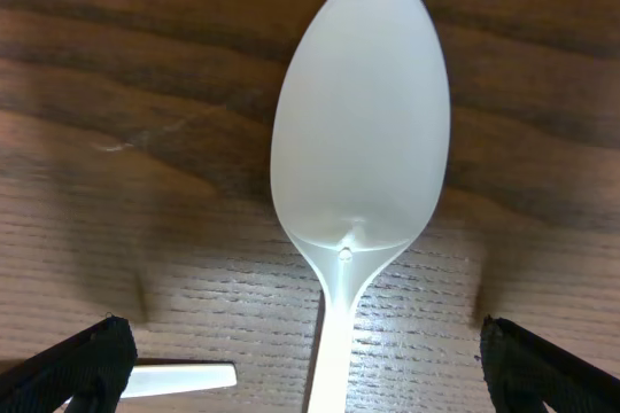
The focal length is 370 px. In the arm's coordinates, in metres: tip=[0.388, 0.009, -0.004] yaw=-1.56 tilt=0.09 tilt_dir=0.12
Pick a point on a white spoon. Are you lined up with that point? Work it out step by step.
White spoon: pixel (359, 145)
Going straight down, the gripper lands at: (299, 319)
Gap right in the image ≈ 0.013 m
Gap up in the image ≈ 0.050 m
Image right, in the arm's axes = (cos(yaw), sin(yaw)) = (cos(-1.56), sin(-1.56)) = (0.011, -1.000)
Image up, in the arm's axes = (-sin(yaw), cos(yaw)) = (1.000, 0.011)
Move = gap right · image right + gap up · image up = 0.013 · (0.011, -1.000) + 0.050 · (1.000, 0.011) = (0.050, -0.012) m
Goal = tip + move = (0.388, 0.009) + (0.050, -0.012) = (0.438, -0.003) m
Length of the move = √(0.050² + (-0.012)²) = 0.051 m
Lined up (within 0.02 m)? 0.051 ≥ 0.02, so no
